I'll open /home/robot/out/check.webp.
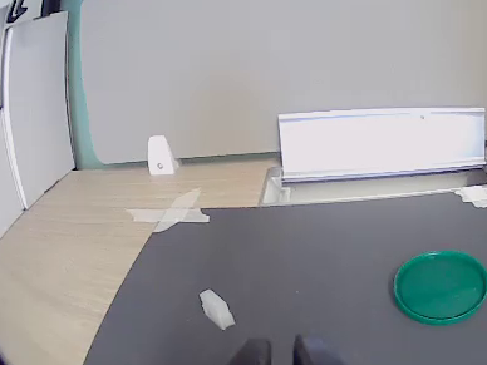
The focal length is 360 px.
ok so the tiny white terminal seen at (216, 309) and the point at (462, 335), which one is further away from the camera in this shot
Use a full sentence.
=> Of the tiny white terminal seen at (216, 309) and the point at (462, 335), the more distant from the viewpoint is the tiny white terminal seen at (216, 309).
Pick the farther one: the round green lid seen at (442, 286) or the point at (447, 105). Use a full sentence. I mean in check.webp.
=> For the round green lid seen at (442, 286) versus the point at (447, 105), the deeper object is the point at (447, 105).
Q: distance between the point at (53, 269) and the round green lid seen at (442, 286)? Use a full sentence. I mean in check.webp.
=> From the point at (53, 269) to the round green lid seen at (442, 286) it is 40.2 cm.
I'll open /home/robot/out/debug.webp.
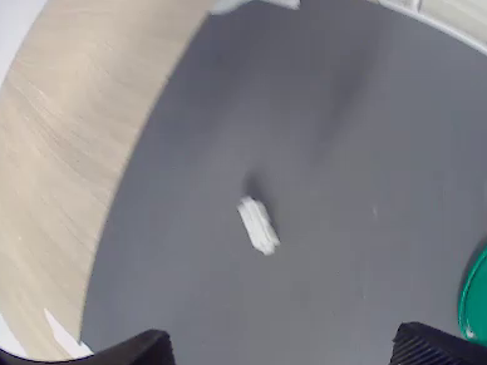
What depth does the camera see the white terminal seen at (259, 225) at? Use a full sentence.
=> In camera coordinates, the white terminal seen at (259, 225) has a depth of 19.3 cm.
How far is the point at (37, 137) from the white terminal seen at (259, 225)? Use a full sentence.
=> The direct distance between the point at (37, 137) and the white terminal seen at (259, 225) works out to 24.8 cm.
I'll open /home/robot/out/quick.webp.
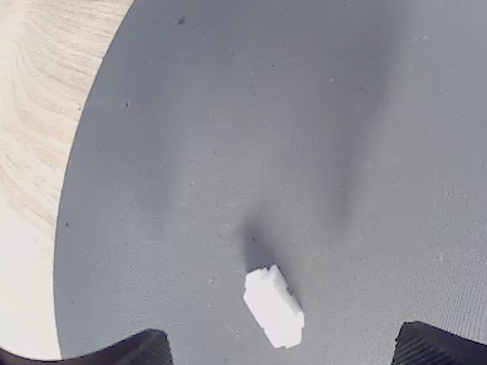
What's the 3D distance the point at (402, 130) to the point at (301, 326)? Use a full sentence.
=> Measured point to point, the point at (402, 130) and the point at (301, 326) are 8.3 cm apart.
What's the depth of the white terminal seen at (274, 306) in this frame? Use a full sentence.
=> Along the camera's viewing axis, the white terminal seen at (274, 306) is 10.8 cm out.
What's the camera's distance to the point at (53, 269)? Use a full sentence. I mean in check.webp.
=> The distance from the camera to the point at (53, 269) comes out to 32.6 cm.
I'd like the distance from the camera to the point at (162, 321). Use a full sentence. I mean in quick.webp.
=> From the lens, the point at (162, 321) is about 13.5 cm away.
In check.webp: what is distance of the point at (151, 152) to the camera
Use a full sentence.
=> The distance from the camera to the point at (151, 152) is 53.6 cm.
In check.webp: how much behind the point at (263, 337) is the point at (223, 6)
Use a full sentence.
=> The point at (223, 6) sits deeper in the scene than the point at (263, 337), by 19.7 cm.
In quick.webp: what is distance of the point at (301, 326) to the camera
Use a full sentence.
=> The point at (301, 326) has a depth from the camera of 12.1 cm.
